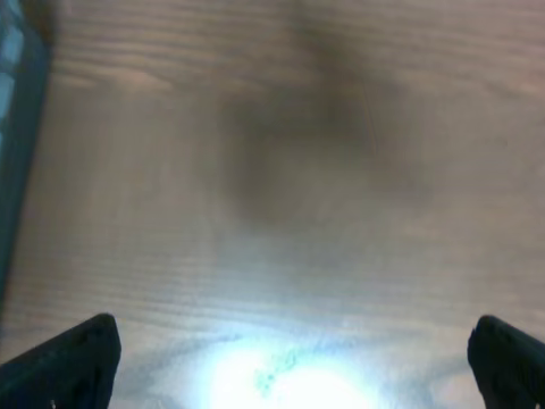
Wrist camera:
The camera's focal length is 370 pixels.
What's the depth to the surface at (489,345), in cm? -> 8.4 centimetres
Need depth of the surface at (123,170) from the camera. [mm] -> 290 millimetres
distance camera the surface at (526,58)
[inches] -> 11.0 inches
